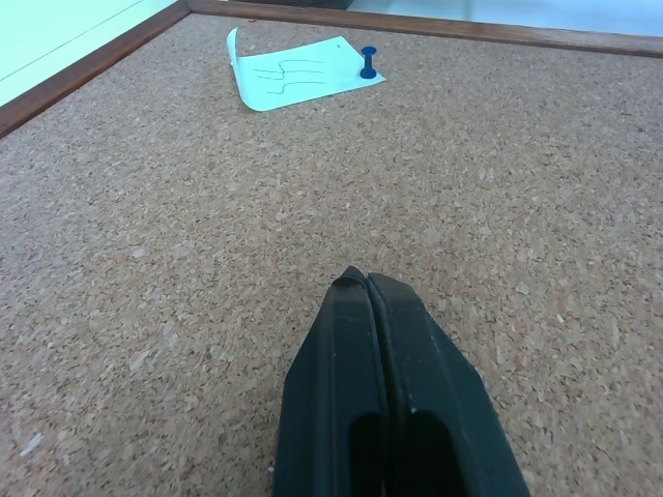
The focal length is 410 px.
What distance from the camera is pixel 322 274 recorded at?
4.44 inches

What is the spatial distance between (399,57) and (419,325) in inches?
6.45

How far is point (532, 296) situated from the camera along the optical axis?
105 millimetres

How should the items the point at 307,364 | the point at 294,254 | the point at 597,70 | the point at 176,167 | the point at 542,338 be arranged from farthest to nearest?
the point at 597,70 > the point at 176,167 > the point at 294,254 > the point at 542,338 > the point at 307,364

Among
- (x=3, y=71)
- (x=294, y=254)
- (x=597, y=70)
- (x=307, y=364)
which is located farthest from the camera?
(x=3, y=71)

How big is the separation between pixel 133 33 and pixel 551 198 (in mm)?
235

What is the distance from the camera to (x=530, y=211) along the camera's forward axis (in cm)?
12.5

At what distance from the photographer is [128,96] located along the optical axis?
7.27 inches

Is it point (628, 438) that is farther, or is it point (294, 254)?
point (294, 254)

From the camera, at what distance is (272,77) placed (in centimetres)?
18.8

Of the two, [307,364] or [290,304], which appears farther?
[290,304]

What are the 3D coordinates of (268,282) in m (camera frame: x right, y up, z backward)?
(-0.017, -0.008, -0.112)

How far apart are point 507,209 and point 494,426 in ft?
0.270

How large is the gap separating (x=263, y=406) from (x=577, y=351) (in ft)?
0.242

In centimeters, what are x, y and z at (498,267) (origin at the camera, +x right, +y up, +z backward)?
(4.6, -0.4, -11.2)

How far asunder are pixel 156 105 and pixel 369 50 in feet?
0.320

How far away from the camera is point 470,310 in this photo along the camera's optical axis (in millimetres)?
104

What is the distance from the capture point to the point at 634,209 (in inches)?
4.87

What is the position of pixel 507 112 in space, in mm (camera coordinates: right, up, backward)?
(70, 56, -161)

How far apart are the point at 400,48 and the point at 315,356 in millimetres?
184

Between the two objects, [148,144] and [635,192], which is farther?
[148,144]

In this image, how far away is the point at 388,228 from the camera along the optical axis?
123 mm

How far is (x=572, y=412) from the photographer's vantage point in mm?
86
